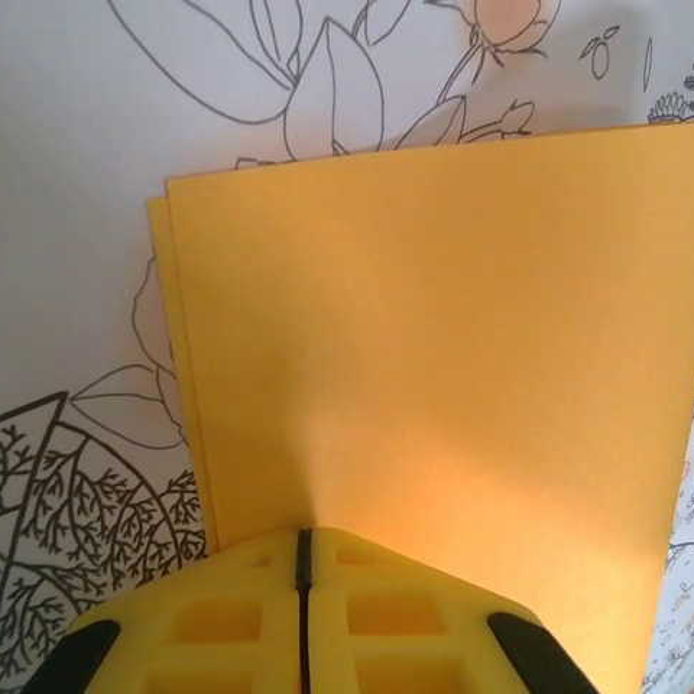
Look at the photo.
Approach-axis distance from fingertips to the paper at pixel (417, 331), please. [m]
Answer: 0.011 metres
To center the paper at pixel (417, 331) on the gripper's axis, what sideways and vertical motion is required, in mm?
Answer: right: 18 millimetres, up: 36 millimetres
